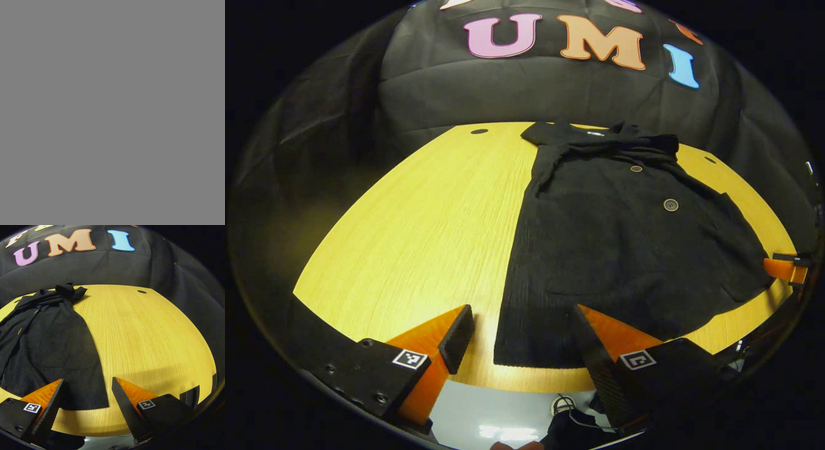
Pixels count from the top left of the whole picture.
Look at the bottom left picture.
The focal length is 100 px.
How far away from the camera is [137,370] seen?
156 millimetres

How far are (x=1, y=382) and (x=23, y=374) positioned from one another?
2.53 inches

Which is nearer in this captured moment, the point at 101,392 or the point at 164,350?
the point at 101,392

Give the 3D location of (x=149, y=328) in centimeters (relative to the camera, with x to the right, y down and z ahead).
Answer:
(9.4, -2.8, 25.0)

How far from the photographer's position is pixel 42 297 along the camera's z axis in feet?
0.93

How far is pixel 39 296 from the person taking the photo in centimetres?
27.8

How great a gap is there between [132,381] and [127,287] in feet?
2.05

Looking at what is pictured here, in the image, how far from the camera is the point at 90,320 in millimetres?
252

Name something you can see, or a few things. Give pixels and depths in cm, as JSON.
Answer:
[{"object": "garment", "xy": [48, 350], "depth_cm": 16.2}]

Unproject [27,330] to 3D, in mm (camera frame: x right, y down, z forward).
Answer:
(-206, -28, 192)

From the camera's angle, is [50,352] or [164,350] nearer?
[50,352]

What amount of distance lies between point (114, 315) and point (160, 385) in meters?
0.22

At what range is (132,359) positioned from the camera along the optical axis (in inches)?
6.75

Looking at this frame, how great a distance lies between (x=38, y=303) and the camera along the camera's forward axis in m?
0.28

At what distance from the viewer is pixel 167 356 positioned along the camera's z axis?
0.18 meters

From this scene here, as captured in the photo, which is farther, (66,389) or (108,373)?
(108,373)

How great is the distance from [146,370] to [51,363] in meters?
0.16

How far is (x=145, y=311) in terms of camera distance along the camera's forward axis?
12.89 inches
